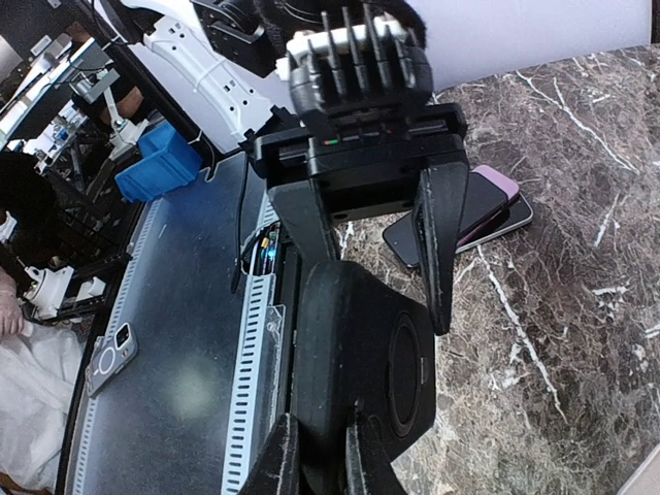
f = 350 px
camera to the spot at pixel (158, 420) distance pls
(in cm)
Approximately 43.8 centimeters.
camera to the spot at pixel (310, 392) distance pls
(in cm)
Approximately 8.5 centimeters.
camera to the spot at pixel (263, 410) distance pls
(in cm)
Approximately 37.8 centimeters.
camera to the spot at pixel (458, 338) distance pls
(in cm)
Approximately 32.9 centimeters.
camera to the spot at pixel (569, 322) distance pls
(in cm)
Approximately 27.8 centimeters.
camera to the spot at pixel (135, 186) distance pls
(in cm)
Approximately 78.1 centimeters.
